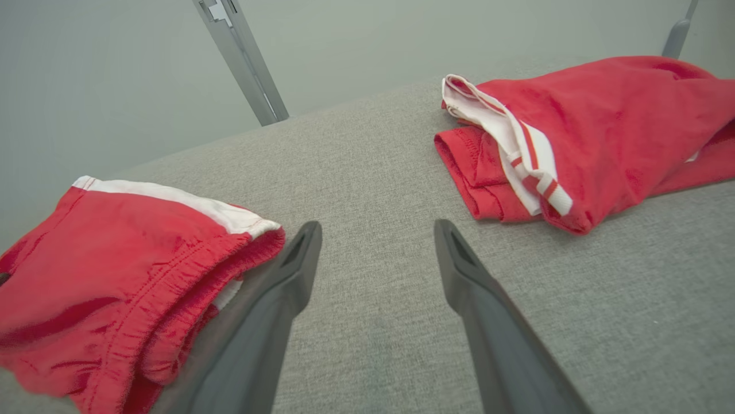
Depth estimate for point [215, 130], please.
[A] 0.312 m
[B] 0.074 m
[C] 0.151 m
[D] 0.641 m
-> [D]
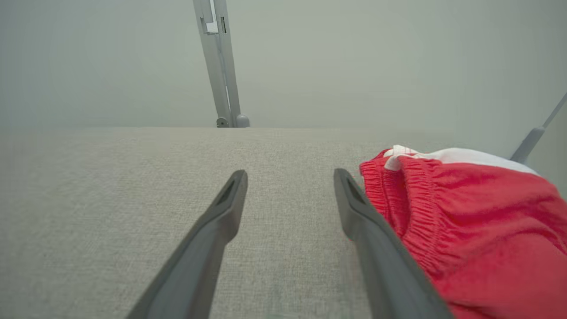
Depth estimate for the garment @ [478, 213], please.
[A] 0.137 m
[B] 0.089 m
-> [A]
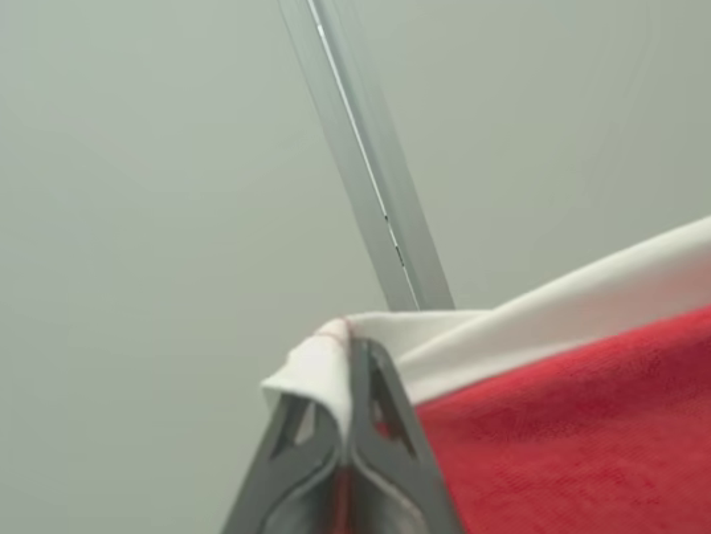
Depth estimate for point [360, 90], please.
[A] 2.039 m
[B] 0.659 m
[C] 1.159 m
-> [B]
